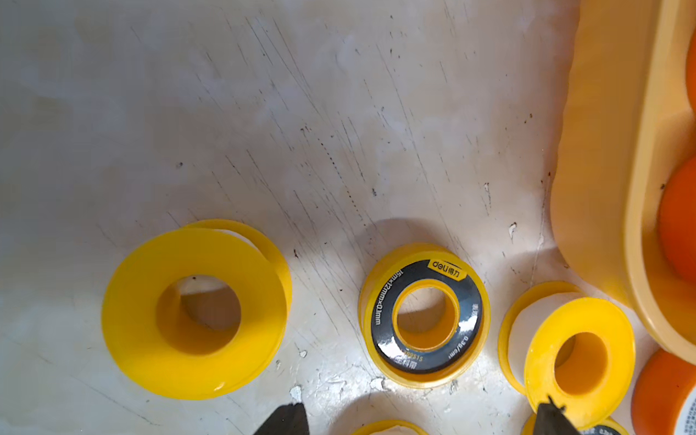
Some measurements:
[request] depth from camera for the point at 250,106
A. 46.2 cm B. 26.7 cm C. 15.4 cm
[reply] C
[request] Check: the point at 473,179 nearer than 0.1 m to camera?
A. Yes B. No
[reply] B
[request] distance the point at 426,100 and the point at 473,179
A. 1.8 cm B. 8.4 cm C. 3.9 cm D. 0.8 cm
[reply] C
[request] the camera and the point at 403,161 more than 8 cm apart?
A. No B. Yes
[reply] B
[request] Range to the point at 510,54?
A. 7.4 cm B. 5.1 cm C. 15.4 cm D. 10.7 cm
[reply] C
